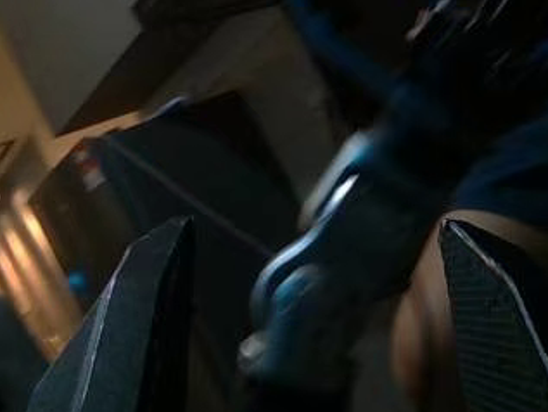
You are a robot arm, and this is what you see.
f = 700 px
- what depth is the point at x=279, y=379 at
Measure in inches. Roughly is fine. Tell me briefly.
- Along the camera's viewing axis, the point at x=279, y=379 is 14 inches out.
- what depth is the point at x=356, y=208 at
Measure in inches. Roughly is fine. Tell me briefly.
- Along the camera's viewing axis, the point at x=356, y=208 is 14 inches out.
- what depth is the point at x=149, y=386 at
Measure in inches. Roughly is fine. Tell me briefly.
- Along the camera's viewing axis, the point at x=149, y=386 is 3 inches out.
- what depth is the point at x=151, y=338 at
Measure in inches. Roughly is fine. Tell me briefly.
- Along the camera's viewing axis, the point at x=151, y=338 is 3 inches out.
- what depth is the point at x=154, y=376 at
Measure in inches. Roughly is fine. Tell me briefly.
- Along the camera's viewing axis, the point at x=154, y=376 is 3 inches out.
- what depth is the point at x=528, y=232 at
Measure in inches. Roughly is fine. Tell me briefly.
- Along the camera's viewing axis, the point at x=528, y=232 is 26 inches out.
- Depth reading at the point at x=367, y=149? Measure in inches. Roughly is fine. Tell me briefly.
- The depth of the point at x=367, y=149 is 14 inches.
